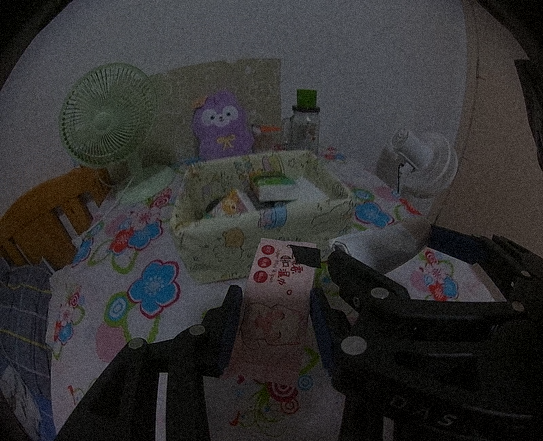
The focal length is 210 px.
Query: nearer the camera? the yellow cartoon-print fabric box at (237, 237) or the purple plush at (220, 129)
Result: Measured from the camera, the closer of the yellow cartoon-print fabric box at (237, 237) and the purple plush at (220, 129) is the yellow cartoon-print fabric box.
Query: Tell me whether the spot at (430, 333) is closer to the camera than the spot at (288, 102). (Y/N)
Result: Y.
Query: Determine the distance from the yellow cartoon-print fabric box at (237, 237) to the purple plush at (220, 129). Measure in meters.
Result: Straight-line distance, the yellow cartoon-print fabric box at (237, 237) to the purple plush at (220, 129): 0.358 m.
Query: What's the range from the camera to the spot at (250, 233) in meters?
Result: Looking through the camera, the spot at (250, 233) is about 0.198 m away.
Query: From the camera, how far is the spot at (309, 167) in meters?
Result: The spot at (309, 167) sits 0.314 m from the camera.
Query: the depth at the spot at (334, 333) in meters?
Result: The camera sees the spot at (334, 333) at a depth of 0.074 m.
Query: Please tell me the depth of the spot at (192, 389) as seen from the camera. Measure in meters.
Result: The spot at (192, 389) has a depth from the camera of 0.047 m.
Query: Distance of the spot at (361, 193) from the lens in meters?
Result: Seen from the camera, the spot at (361, 193) lies at a depth of 0.401 m.
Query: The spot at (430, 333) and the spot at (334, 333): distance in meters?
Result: The Euclidean distance from the spot at (430, 333) to the spot at (334, 333) measures 0.038 m.
